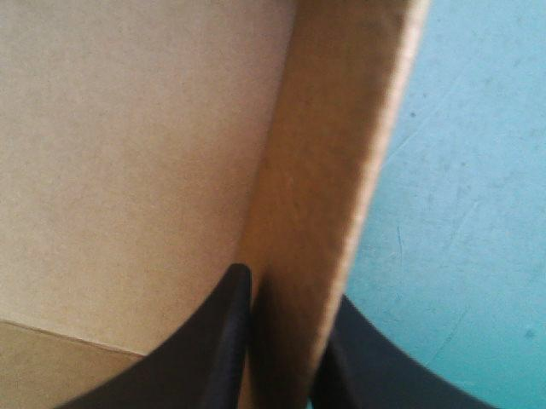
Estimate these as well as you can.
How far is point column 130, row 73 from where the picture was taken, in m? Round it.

0.19 meters

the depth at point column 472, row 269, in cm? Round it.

19 centimeters

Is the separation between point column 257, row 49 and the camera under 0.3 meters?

yes

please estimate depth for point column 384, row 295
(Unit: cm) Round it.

20 centimeters

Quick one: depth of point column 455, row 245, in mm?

193 millimeters

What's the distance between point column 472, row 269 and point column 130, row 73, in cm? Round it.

18 centimeters

